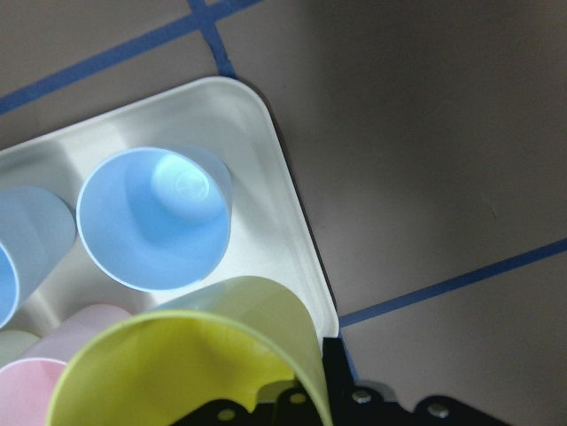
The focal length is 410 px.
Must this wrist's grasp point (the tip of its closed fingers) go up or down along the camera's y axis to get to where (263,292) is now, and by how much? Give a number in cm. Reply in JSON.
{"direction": "up", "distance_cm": 2.2}

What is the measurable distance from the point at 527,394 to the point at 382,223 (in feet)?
0.66

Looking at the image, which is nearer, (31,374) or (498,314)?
(31,374)

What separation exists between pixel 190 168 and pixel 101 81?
3.10 inches

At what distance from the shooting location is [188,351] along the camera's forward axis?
0.19 m

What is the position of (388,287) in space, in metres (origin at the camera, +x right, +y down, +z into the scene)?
(0.078, 0.055, 0.314)

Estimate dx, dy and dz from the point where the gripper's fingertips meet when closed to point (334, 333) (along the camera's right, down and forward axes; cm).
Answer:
(2.5, 3.4, 15.6)

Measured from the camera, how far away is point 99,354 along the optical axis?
148mm

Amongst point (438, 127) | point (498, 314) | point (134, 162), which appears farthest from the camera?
point (498, 314)

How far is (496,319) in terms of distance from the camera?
0.32 meters

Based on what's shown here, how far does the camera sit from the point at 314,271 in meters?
0.30

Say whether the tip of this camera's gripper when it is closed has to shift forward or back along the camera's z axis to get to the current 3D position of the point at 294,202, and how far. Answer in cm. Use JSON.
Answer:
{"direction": "forward", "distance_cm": 12.7}

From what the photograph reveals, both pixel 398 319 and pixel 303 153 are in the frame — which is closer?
pixel 303 153

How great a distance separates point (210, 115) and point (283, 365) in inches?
6.42

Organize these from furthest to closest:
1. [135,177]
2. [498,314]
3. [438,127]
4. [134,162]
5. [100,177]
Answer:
[498,314] > [438,127] > [135,177] > [134,162] > [100,177]

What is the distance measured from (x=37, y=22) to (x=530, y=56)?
31.5cm

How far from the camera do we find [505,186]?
29.1cm

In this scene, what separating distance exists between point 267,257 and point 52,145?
0.17 meters

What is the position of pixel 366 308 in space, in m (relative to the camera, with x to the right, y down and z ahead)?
(0.062, 0.073, 0.319)

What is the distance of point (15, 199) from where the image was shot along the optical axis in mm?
248

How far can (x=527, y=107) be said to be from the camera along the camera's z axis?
0.28 metres

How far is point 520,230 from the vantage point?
0.30 m

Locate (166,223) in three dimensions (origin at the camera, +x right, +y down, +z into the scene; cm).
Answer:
(-7.9, 0.6, 27.1)

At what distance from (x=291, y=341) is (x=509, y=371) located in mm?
283

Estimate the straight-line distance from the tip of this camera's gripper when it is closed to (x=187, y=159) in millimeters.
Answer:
112

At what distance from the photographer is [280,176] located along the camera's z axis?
0.28m

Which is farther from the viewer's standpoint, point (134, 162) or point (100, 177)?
point (134, 162)
